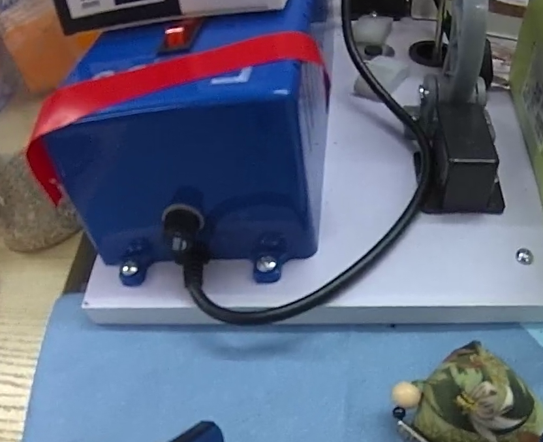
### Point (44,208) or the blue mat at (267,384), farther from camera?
Point (44,208) is farther.

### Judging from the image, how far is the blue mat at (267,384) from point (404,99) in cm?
About 17.4 cm apart.

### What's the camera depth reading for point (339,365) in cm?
Around 18.5 cm.

